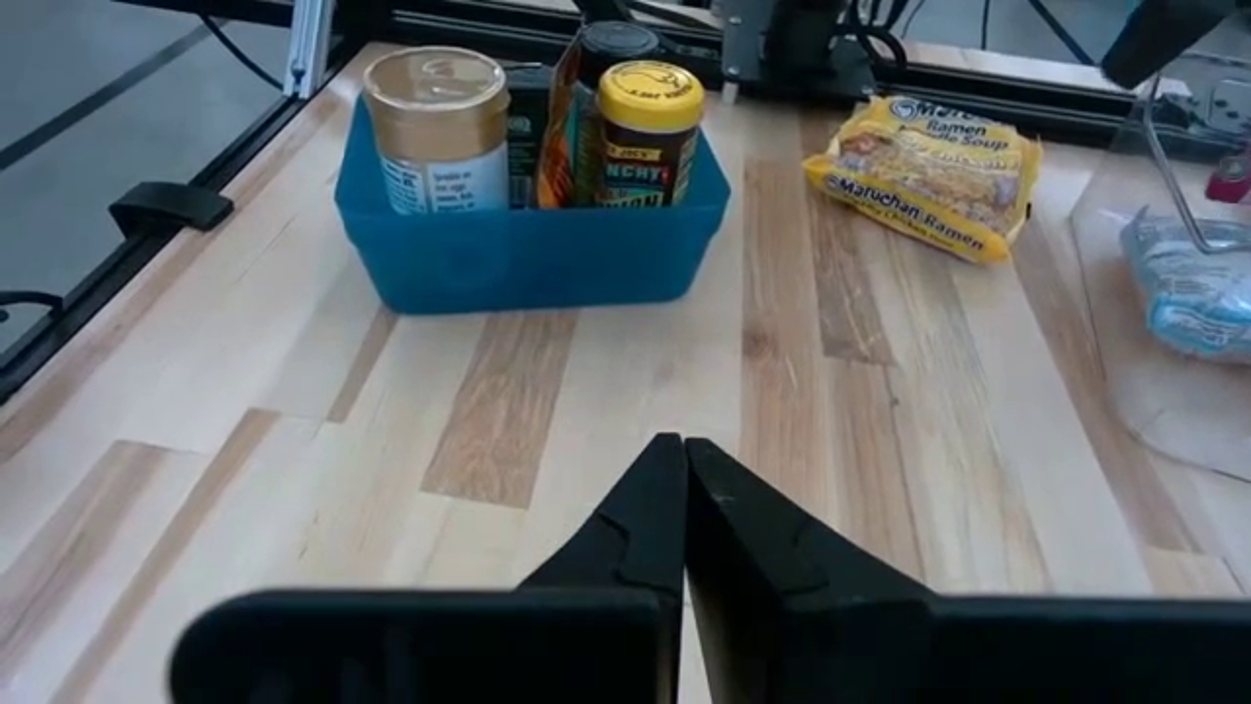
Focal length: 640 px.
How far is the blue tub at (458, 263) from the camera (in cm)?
30.0
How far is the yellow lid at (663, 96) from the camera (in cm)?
28.6
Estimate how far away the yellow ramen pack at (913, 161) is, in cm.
40.4
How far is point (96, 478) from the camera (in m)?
0.252
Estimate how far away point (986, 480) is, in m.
0.293
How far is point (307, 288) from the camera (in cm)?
33.4
